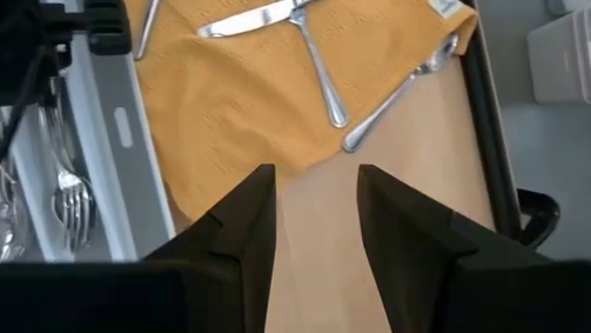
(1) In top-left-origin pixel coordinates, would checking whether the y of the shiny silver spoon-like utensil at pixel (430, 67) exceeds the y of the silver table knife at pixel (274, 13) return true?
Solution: Yes.
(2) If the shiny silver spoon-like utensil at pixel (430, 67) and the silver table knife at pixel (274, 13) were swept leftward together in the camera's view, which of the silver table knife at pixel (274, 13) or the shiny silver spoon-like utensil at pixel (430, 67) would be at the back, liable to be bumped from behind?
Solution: The shiny silver spoon-like utensil.
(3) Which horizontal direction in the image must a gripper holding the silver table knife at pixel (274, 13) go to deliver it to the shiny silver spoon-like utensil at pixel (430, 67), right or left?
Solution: Right.
